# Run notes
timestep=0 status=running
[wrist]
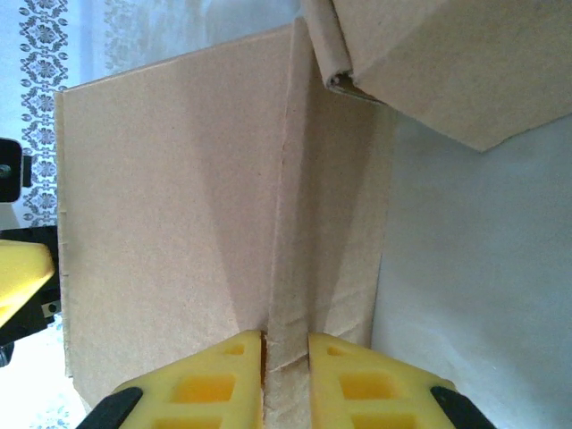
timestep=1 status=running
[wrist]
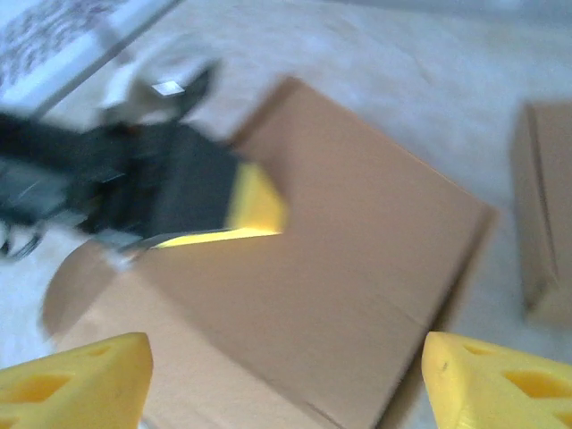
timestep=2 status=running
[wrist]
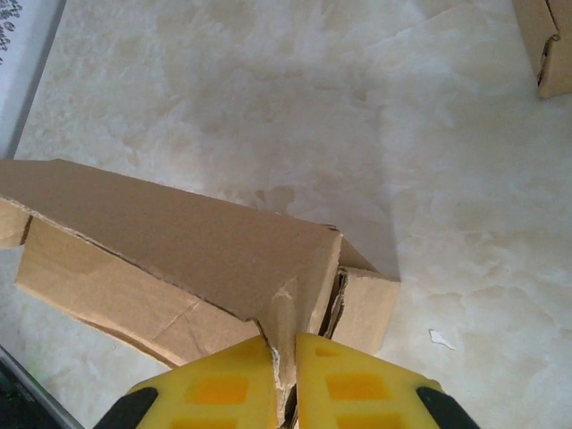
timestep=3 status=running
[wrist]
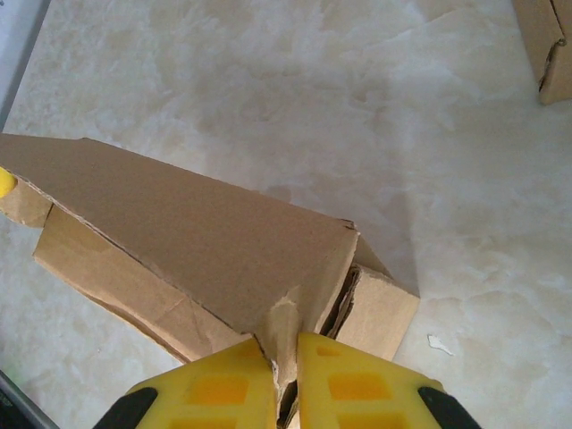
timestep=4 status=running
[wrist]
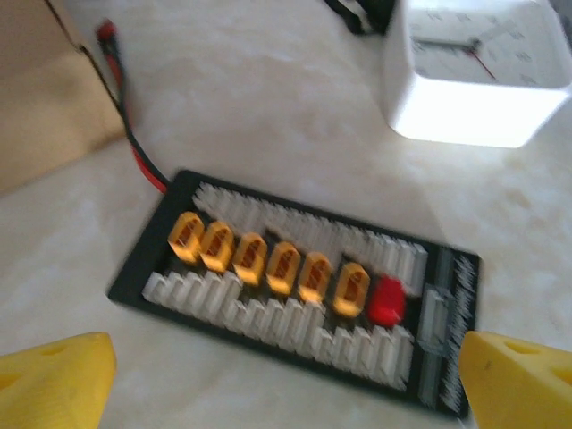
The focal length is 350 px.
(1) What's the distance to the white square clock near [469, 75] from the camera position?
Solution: Roughly 18.6 centimetres.
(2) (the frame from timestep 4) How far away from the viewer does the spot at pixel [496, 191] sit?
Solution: Around 18.7 centimetres.
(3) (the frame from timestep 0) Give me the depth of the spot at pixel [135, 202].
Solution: 13.3 centimetres, roughly.
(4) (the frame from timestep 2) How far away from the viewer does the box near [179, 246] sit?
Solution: The camera is 8.6 centimetres from the box near [179, 246].
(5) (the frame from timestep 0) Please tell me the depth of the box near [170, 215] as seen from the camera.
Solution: Roughly 11.7 centimetres from the viewpoint.
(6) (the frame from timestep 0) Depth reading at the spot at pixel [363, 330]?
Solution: The spot at pixel [363, 330] sits about 11.9 centimetres away.
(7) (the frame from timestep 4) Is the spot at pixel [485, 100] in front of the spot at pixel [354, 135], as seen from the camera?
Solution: Yes.
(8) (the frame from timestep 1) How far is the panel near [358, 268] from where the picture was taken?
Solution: Looks like 19.1 centimetres.
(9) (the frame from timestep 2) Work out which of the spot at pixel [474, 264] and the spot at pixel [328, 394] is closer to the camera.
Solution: The spot at pixel [328, 394] is in front.
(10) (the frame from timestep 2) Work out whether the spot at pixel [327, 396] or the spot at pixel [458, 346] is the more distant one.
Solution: The spot at pixel [458, 346].
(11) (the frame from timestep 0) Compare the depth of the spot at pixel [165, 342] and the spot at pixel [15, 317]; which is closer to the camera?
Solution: The spot at pixel [165, 342] sits closer.
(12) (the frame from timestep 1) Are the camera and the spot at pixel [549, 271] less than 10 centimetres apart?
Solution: No.
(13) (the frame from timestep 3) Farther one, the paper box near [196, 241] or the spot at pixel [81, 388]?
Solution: The spot at pixel [81, 388] is more distant.
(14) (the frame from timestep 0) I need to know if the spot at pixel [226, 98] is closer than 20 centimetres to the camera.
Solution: Yes.
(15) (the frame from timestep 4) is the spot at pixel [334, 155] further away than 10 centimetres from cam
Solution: Yes.
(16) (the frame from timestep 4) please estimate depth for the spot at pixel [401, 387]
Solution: Roughly 12.4 centimetres from the viewpoint.
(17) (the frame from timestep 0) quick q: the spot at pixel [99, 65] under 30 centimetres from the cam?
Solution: No.
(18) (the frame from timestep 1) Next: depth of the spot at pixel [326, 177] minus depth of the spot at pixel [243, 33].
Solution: About -33.1 centimetres.
